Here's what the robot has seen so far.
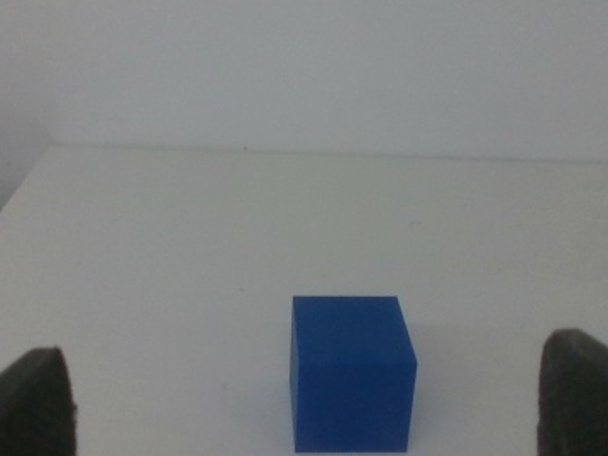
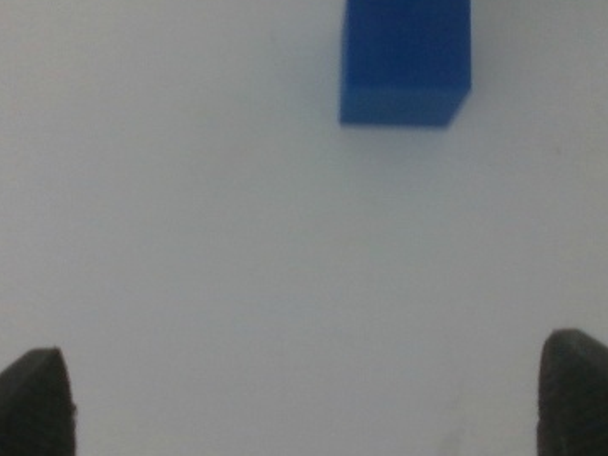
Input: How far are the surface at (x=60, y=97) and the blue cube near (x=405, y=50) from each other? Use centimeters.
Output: 16.4 cm
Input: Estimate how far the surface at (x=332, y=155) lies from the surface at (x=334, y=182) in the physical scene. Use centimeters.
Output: 1.3 cm
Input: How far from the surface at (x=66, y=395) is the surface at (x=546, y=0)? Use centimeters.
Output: 31.4 cm
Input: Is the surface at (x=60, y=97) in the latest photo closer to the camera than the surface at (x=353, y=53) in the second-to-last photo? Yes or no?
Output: yes
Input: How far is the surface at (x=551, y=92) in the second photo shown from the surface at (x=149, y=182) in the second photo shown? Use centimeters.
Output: 18.7 cm
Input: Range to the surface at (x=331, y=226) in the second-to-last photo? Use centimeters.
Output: 54.1 cm
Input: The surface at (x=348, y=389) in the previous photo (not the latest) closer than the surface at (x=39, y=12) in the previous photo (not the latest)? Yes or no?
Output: yes
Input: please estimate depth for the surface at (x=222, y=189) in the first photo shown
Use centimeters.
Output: 59.2 cm
